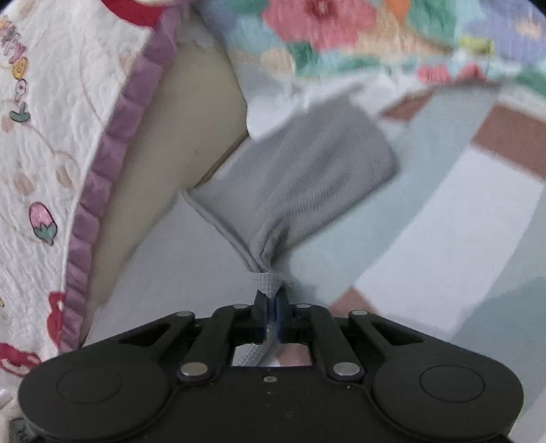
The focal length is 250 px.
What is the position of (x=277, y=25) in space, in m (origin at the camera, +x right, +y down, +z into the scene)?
(0.008, -0.268, 0.277)

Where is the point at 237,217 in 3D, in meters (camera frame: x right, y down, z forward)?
(-0.032, -0.004, 0.232)

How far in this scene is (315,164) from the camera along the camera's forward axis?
0.207 m

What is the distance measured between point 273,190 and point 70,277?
1.370ft

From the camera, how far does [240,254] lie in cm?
19.5

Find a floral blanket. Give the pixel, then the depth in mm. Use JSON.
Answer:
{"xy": [342, 32], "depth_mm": 276}

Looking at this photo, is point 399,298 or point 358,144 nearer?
point 399,298

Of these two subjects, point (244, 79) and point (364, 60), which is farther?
point (244, 79)

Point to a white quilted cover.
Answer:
(48, 135)

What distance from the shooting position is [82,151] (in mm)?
290

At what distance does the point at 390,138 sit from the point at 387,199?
2.54 inches

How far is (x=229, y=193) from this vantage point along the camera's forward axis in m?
0.266

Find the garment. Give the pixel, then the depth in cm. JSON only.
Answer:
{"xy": [308, 177], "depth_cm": 20.7}

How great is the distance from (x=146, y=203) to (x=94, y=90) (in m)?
0.202

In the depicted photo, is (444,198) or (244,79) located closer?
(444,198)

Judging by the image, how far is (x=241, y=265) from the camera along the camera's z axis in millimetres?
191

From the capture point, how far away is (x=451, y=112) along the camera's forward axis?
6.45 inches

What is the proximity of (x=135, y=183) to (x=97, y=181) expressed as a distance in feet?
0.205

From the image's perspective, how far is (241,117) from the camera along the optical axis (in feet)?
1.270

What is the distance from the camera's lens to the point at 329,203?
19.0 centimetres
